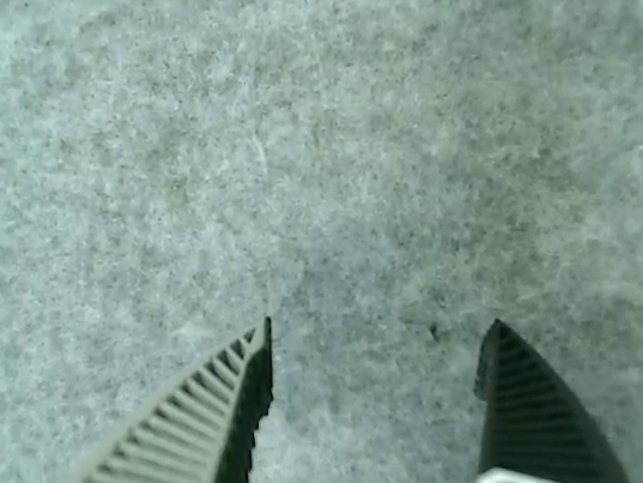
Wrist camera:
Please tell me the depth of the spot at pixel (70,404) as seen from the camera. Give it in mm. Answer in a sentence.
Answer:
Relative to the camera, the spot at pixel (70,404) sits at a depth of 151 millimeters.
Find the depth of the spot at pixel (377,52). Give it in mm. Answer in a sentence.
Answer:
The spot at pixel (377,52) appears at a camera distance of 153 millimeters.
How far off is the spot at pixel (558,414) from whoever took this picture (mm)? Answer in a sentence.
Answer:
The camera sees the spot at pixel (558,414) at a depth of 95 millimeters.
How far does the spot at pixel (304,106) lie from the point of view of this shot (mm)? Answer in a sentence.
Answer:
Measured from the camera, the spot at pixel (304,106) is 153 millimeters away.
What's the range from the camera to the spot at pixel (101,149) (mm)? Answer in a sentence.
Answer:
The photo places the spot at pixel (101,149) at a depth of 155 millimeters.
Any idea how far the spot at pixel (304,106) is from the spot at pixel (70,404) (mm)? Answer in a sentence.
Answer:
As the crow flies, the spot at pixel (304,106) to the spot at pixel (70,404) is 105 millimeters.
